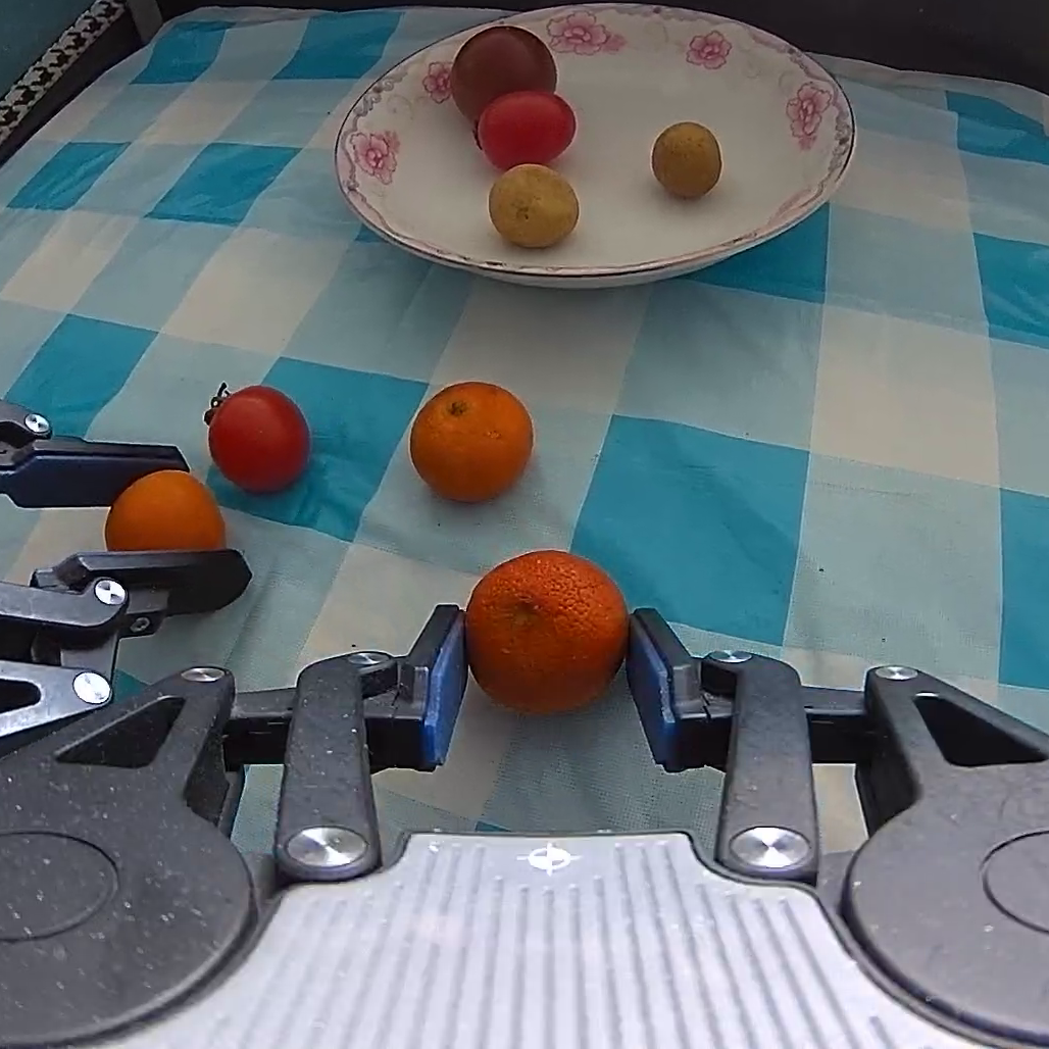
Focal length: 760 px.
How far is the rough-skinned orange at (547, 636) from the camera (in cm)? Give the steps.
Physical span ~ 3.0 cm
Endpoints: (541, 550), (554, 713)
Apparent span = sqrt((554 - 541)**2 + (713 - 550)**2) = 164 px
Depth = focal length * physical span / apparent span = 760 * 3.0 / 164 = 13.9 cm
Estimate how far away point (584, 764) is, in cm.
15.6
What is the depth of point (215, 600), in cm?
17.5
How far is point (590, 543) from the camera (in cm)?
18.9
